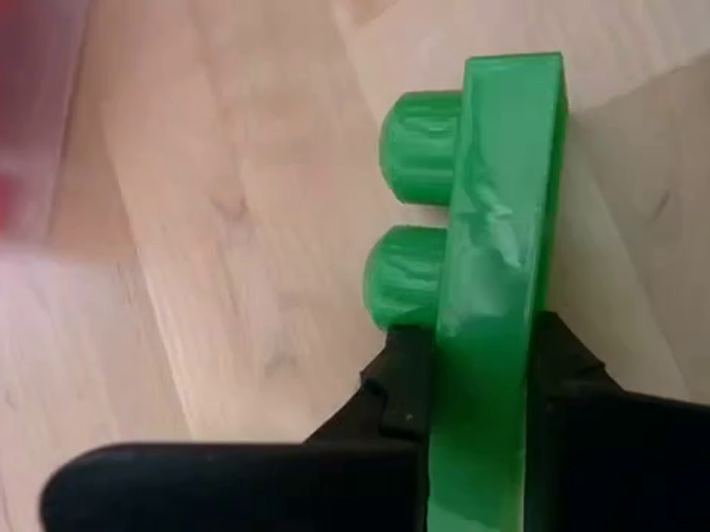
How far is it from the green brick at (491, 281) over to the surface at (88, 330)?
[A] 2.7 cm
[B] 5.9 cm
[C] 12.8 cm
C
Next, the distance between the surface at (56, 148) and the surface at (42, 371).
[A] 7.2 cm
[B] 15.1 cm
A
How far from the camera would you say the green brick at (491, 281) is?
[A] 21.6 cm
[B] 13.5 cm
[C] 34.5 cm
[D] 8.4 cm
D
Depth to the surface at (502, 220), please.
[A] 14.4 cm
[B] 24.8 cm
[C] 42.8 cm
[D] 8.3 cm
D
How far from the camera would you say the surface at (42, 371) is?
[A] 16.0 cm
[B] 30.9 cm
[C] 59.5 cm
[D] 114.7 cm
A
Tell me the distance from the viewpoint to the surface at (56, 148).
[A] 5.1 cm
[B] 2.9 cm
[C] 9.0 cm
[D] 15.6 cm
D
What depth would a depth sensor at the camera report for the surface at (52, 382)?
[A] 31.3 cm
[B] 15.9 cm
B
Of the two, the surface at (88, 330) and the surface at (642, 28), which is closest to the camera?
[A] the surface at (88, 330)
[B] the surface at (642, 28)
B
